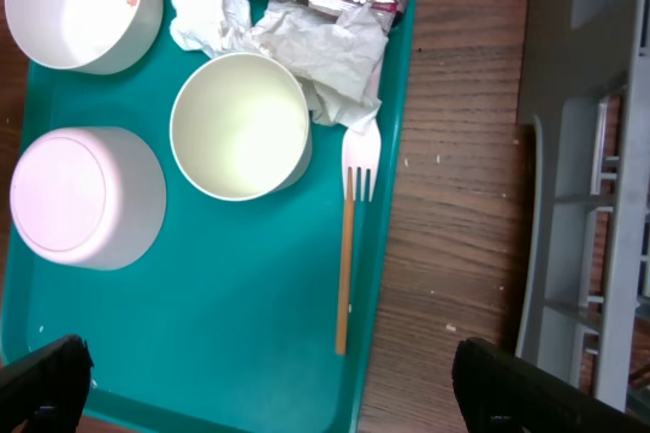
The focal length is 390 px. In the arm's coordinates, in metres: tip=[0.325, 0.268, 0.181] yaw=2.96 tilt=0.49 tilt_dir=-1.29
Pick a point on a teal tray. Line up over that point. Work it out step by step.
Teal tray: at (206, 322)
Where the gripper would land: (333, 265)
Gap right in the picture ≈ -0.095 m
Gap up in the picture ≈ -0.048 m
Picture right, in the arm's axes = (cos(yaw), sin(yaw)) = (cos(2.96), sin(2.96)) = (-0.984, 0.181)
Picture up, in the arm's axes = (-sin(yaw), cos(yaw)) = (-0.181, -0.984)
Move = gap right × picture right + gap up × picture up = -0.095 × (-0.984, 0.181) + (-0.048) × (-0.181, -0.984) = (0.102, 0.030) m
Goal = tip + move = (0.325, 0.268) + (0.102, 0.030) = (0.427, 0.298) m
Distance to move = √(0.102² + 0.030²) = 0.106 m
Lined up to begin with (within 0.02 m)? 0.106 ≥ 0.02, so no
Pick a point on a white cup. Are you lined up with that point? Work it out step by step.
White cup: at (88, 194)
Where the gripper would land: (333, 265)
Gap right in the picture ≈ -0.162 m
Gap up in the picture ≈ 0.048 m
Picture right, in the arm's axes = (cos(yaw), sin(yaw)) = (cos(2.96), sin(2.96)) = (-0.984, 0.181)
Picture up, in the arm's axes = (-sin(yaw), cos(yaw)) = (-0.181, -0.984)
Move = gap right × picture right + gap up × picture up = -0.162 × (-0.984, 0.181) + 0.048 × (-0.181, -0.984) = (0.151, -0.077) m
Goal = tip + move = (0.325, 0.268) + (0.151, -0.077) = (0.476, 0.191) m
Distance to move = √(0.151² + (-0.077)²) = 0.169 m
Lined up (within 0.02 m)? 0.169 ≥ 0.02, so no
